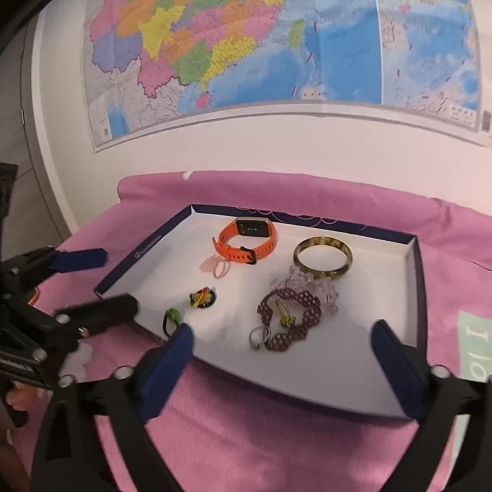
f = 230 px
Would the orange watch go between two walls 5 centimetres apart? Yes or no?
No
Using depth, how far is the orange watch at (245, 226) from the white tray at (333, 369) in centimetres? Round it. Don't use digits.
Nineteen centimetres
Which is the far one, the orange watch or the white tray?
The orange watch
